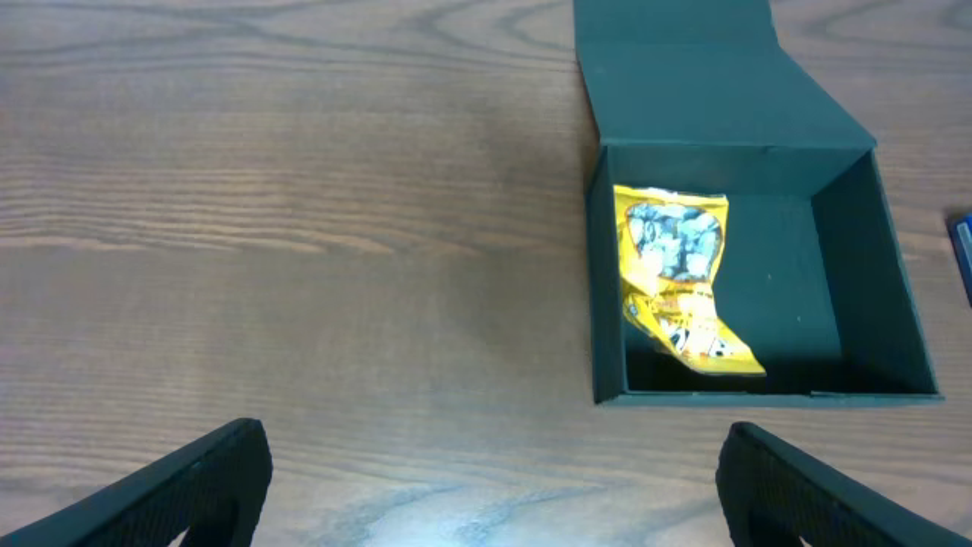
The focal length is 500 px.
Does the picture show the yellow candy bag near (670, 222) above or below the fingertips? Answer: Above.
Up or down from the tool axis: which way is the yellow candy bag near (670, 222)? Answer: Down.
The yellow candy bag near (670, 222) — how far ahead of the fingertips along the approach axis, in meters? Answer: 0.293 meters.
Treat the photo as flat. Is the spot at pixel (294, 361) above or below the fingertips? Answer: Above.
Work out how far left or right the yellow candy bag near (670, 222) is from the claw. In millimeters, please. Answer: 141 millimeters to the right.
